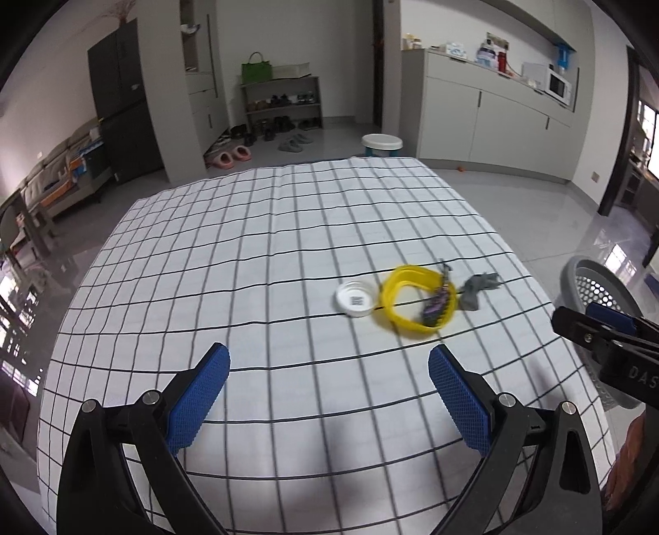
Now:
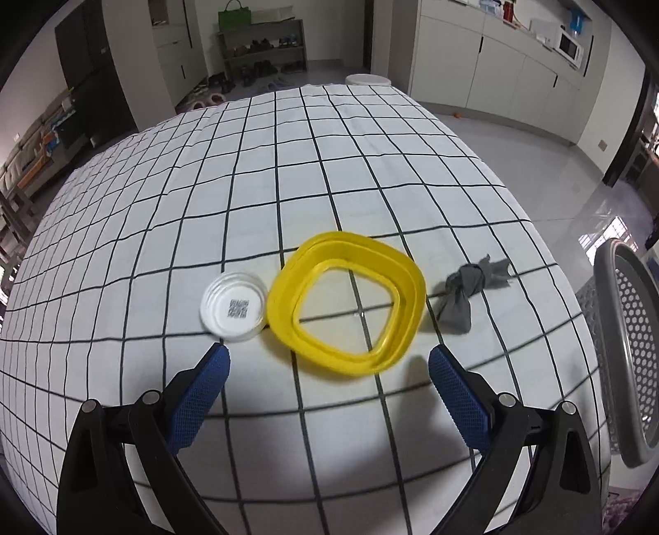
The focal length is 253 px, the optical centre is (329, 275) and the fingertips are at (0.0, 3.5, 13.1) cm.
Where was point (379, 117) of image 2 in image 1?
[412, 188]
